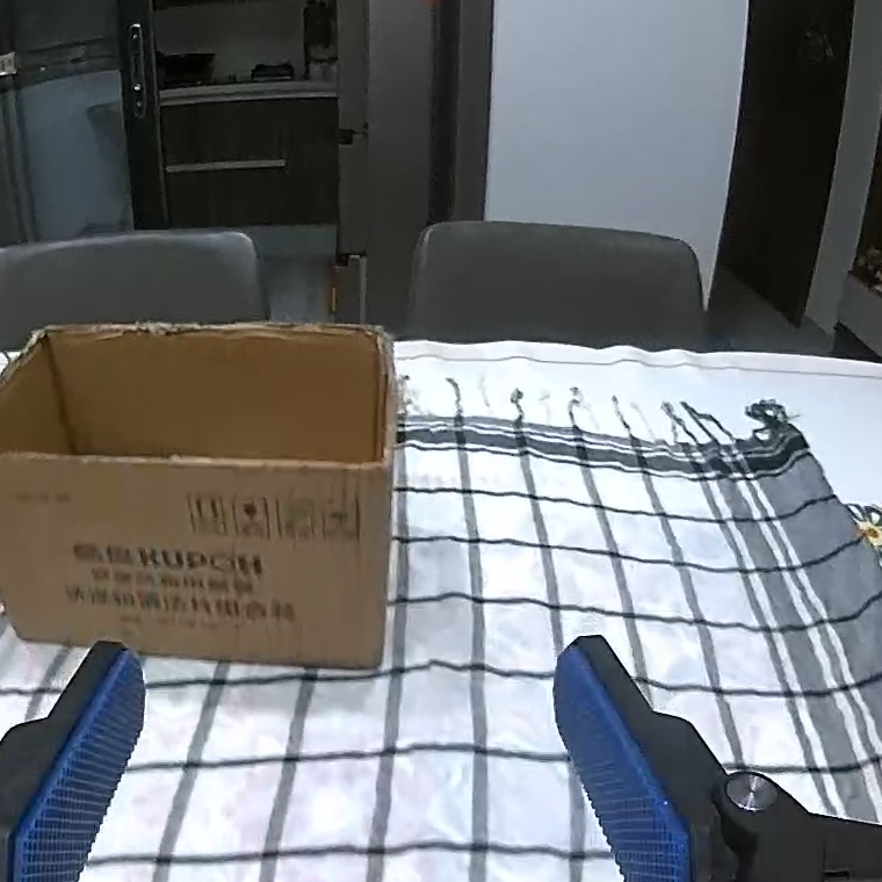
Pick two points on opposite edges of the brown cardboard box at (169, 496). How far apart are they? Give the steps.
Physical size ~ 20.0 cm
Edge pixels: (161, 652), (178, 327)
Size in pixels = sqrt((178 - 161)**2 + (652 - 327)**2) = 325 px
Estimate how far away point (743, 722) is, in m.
0.354
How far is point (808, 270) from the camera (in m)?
2.556
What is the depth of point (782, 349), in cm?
243.8
